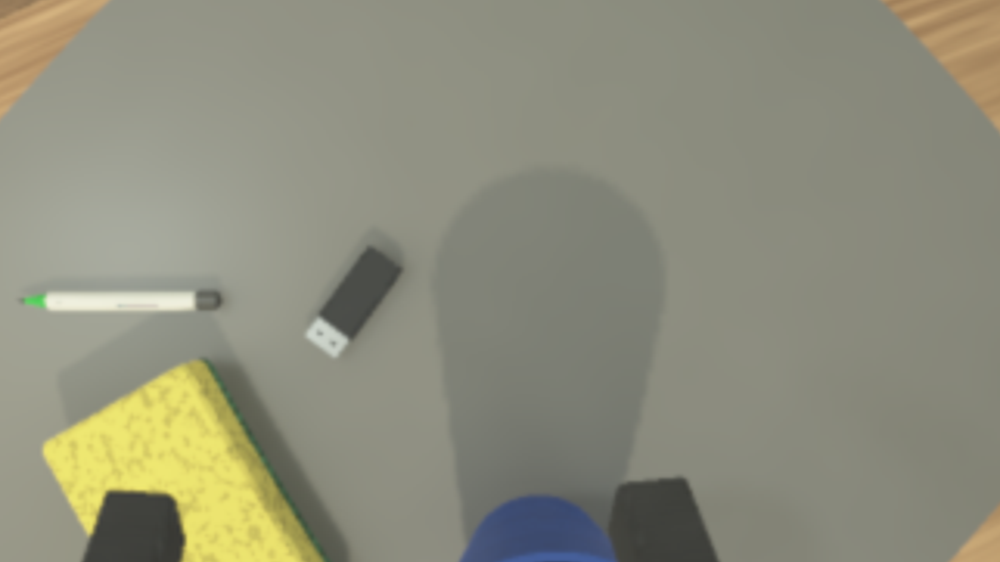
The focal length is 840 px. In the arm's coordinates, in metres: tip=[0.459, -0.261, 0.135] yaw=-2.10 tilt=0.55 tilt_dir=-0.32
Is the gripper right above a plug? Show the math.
Plug: pixel (355, 302)
Going straight down, the gripper lands at: (464, 349)
Gap right in the picture ≈ -0.038 m
Gap up in the picture ≈ 0.018 m
Picture right, in the arm's axes = (cos(yaw), sin(yaw)) = (cos(-2.10), sin(-2.10)) = (-0.505, -0.863)
Picture up, in the arm's axes = (-sin(yaw), cos(yaw)) = (0.863, -0.505)
Move = gap right × picture right + gap up × picture up = -0.038 × (-0.505, -0.863) + 0.018 × (0.863, -0.505) = (0.035, 0.024) m
Goal = tip + move = (0.459, -0.261) + (0.035, 0.024) = (0.494, -0.237) m
Length of the move = √(0.035² + 0.024²) = 0.042 m
Lined up (within 0.02 m)? 0.042 ≥ 0.02, so no
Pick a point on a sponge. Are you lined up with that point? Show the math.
Sponge: pixel (231, 523)
Going straight down, the gripper lands at: (464, 349)
Gap right in the picture ≈ -0.083 m
Gap up in the picture ≈ -0.061 m
Picture right, in the arm's axes = (cos(yaw), sin(yaw)) = (cos(-2.10), sin(-2.10)) = (-0.505, -0.863)
Picture up, in the arm's axes = (-sin(yaw), cos(yaw)) = (0.863, -0.505)
Move = gap right × picture right + gap up × picture up = -0.083 × (-0.505, -0.863) + (-0.061) × (0.863, -0.505) = (-0.011, 0.102) m
Goal = tip + move = (0.459, -0.261) + (-0.011, 0.102) = (0.448, -0.159) m
Length of the move = √((-0.011)² + 0.102²) = 0.103 m
Lined up (within 0.02 m)? 0.103 ≥ 0.02, so no
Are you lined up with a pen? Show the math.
Pen: pixel (125, 299)
Going straight down, the gripper lands at: (464, 349)
Gap right in the picture ≈ -0.129 m
Gap up in the picture ≈ 0.019 m
Picture right, in the arm's axes = (cos(yaw), sin(yaw)) = (cos(-2.10), sin(-2.10)) = (-0.505, -0.863)
Picture up, in the arm's axes = (-sin(yaw), cos(yaw)) = (0.863, -0.505)
Move = gap right × picture right + gap up × picture up = -0.129 × (-0.505, -0.863) + 0.019 × (0.863, -0.505) = (0.082, 0.102) m
Goal = tip + move = (0.459, -0.261) + (0.082, 0.102) = (0.541, -0.159) m
Length of the move = √(0.082² + 0.102²) = 0.131 m
Lined up (within 0.02 m)? 0.131 ≥ 0.02, so no
